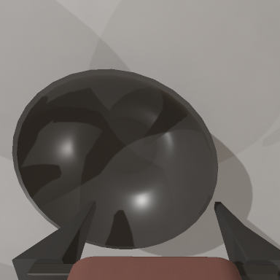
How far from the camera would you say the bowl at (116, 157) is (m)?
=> 0.193
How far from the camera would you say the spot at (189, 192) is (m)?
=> 0.168
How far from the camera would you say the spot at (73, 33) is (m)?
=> 0.162
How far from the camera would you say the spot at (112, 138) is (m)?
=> 0.186
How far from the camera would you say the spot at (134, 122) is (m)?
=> 0.178
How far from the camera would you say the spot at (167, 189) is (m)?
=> 0.186
